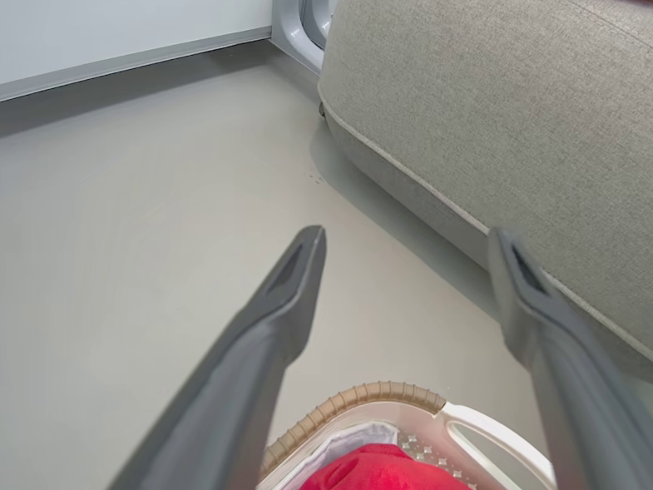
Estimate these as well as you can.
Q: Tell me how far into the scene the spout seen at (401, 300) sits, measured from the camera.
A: I can't see the spout here.
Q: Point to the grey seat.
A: (611, 147)
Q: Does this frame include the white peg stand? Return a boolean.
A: False
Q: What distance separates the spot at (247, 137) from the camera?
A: 0.652 meters.
